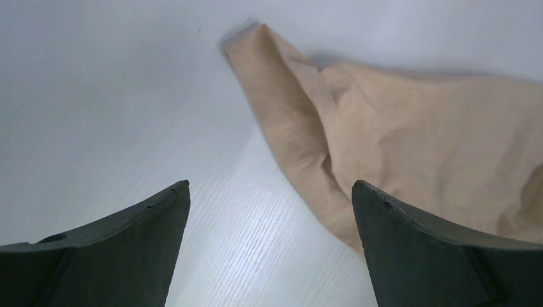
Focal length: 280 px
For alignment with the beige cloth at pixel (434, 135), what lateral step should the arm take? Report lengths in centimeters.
Looks like 17.8cm to the right.
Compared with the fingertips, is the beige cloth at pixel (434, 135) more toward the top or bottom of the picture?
The beige cloth at pixel (434, 135) is nearer the top of the picture than the fingertips.
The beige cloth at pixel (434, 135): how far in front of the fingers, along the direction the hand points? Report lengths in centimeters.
Approx. 12.6cm.
